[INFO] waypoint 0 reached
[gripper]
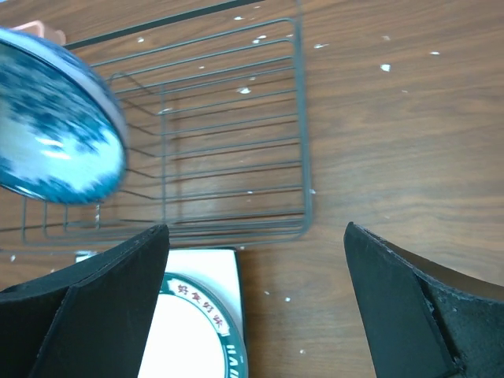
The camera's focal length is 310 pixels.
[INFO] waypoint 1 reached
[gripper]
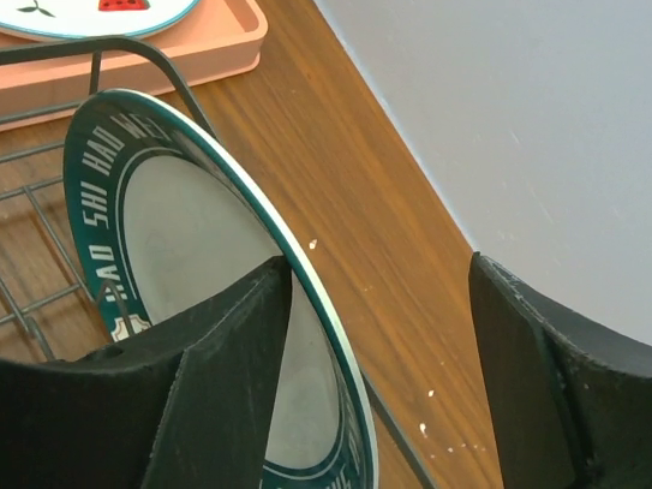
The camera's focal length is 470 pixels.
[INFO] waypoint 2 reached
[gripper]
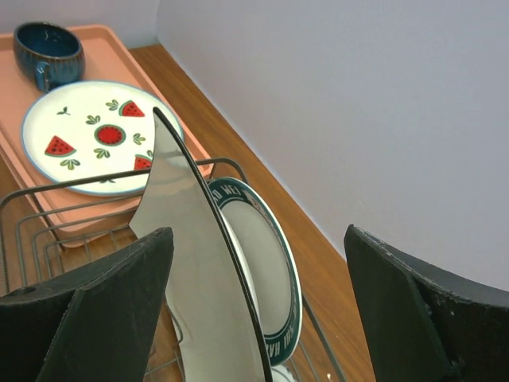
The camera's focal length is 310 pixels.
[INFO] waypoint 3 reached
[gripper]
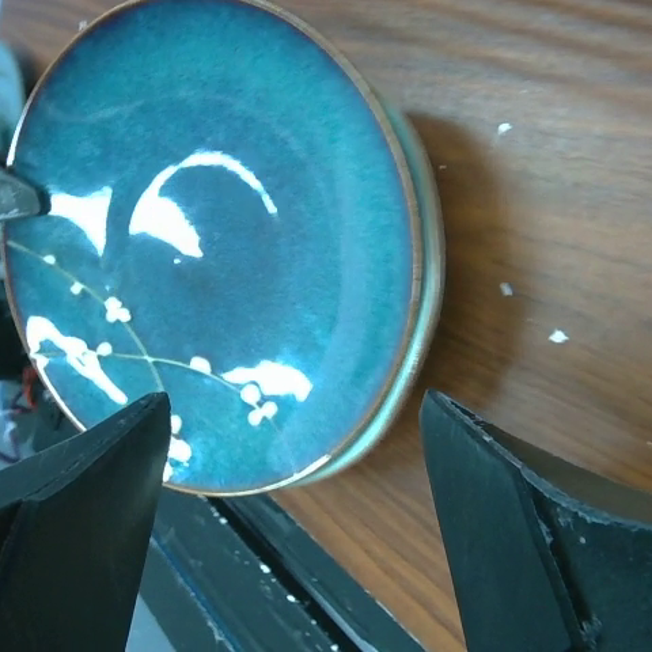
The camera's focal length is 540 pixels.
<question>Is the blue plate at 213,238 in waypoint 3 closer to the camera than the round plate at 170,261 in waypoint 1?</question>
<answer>Nope</answer>
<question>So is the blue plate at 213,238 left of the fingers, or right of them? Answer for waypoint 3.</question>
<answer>Left</answer>
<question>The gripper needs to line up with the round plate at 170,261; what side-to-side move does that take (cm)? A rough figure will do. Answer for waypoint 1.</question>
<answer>9 cm left</answer>
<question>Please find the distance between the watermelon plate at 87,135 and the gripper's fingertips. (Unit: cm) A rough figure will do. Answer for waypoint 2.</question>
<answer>~38 cm</answer>
